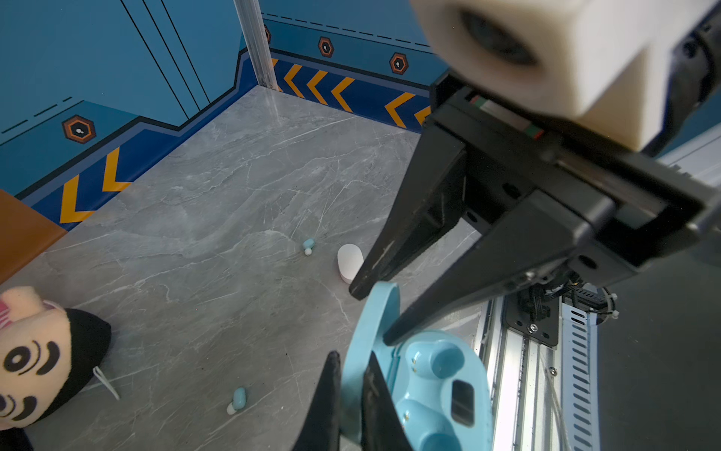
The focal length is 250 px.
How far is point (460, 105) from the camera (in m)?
0.107
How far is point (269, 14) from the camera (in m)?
0.653
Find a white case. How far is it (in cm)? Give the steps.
Position in the image: (349, 262)
Edge pixels: (340, 274), (356, 246)
Apparent span = sqrt((356 - 340)^2 + (274 - 246)^2) = 32 px
Real span ≈ 5.1 cm
Depth = focal length * real span / apparent span = 250 * 5.1 / 32 = 39.8 cm
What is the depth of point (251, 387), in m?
0.328
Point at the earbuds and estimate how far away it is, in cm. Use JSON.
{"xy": [239, 398], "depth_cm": 31.1}
